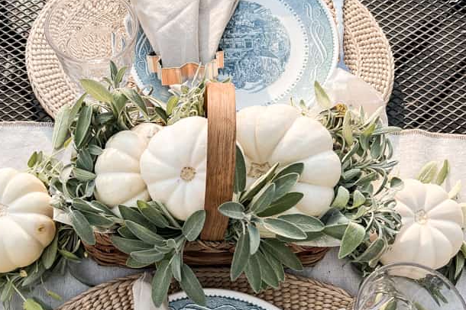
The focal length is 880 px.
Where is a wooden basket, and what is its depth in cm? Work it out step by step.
Position in the image: (215, 192)
Endpoints: (185, 261), (233, 85)
Size in the image = sqrt((233 - 185)^2 + (261 - 85)^2) = 182 px
Real size: about 15.4 cm
Distance from the camera = focal length * real size / size in the image = 880 * 15.4 / 182 = 74.5 cm
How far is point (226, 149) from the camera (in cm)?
72.0
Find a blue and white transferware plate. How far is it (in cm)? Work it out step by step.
Position in the image: (268, 40)
Endpoints: (138, 85), (331, 16)
Size in the image = sqrt((331 - 138)^2 + (85 - 16)^2) = 205 px
Real size: about 23.6 cm
Distance from the camera = focal length * real size / size in the image = 880 * 23.6 / 205 = 101.3 cm
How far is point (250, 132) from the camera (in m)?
0.782
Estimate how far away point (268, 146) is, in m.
0.780
